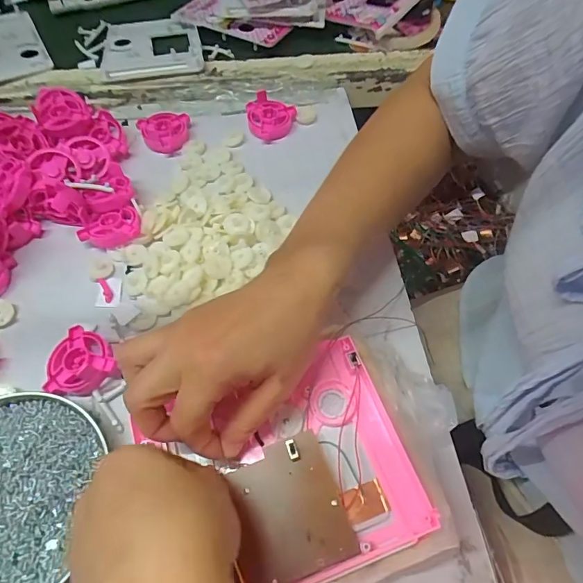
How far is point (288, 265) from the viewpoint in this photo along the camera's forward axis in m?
0.284

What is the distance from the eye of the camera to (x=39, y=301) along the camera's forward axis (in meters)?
0.382

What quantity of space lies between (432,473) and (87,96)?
50.9cm

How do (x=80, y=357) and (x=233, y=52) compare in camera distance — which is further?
(x=233, y=52)

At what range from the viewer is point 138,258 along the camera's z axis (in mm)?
397

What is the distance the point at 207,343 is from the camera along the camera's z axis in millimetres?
242

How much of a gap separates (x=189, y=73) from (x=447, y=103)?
31.9cm

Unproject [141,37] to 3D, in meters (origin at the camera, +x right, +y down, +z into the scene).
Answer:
(-0.192, -0.326, 0.561)

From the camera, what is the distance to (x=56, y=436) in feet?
0.997

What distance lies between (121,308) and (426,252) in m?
0.600

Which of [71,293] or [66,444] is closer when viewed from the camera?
[66,444]

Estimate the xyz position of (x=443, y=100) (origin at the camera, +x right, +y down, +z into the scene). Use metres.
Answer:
(0.115, -0.143, 0.329)

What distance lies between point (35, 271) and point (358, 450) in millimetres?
324

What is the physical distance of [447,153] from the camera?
36.0cm

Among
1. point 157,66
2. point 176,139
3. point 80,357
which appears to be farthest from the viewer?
point 157,66

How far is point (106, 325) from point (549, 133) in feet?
1.178

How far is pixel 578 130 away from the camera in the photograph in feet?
0.808

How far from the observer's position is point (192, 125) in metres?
0.488

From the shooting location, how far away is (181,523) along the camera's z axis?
17.5cm

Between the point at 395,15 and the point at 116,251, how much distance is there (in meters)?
0.441

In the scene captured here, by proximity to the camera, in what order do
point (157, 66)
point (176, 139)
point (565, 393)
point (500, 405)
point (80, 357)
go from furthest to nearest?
point (157, 66)
point (176, 139)
point (80, 357)
point (500, 405)
point (565, 393)

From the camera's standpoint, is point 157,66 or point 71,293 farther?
point 157,66

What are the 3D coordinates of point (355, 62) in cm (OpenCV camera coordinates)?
(7.7, -27.6, 52.6)
